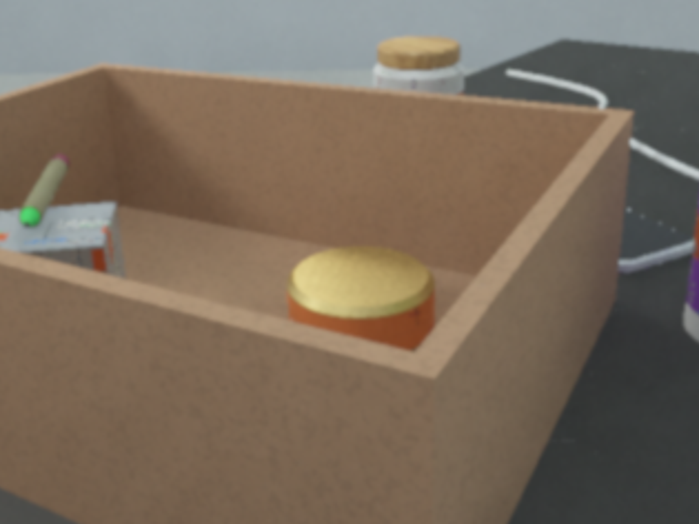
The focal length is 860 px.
Operator: Estimate depth: the can seen at <365, 296>. Measure in cm. Digits only.
Robot: 47.2
Operator: Find which of the spot at pixel <464, 276> and the marker seen at <43, 192> lies farther from the camera.
Robot: spot at pixel <464, 276>
Operator: How far back from the lens is the spot at pixel <205, 294> (cm)? Digits only.
Robot: 55.3
Operator: What is the distance between the camera and the spot at pixel <198, 405> (cm)? Digits only.
Robot: 30.5
Operator: The spot at pixel <340, 214> vs the spot at pixel <294, 325>: is the first one farther from the camera? Reply YES or NO.
Robot: YES.
Operator: How far is the spot at pixel <238, 380> from me, looking through this camera (cm)? Digits only.
Robot: 29.0
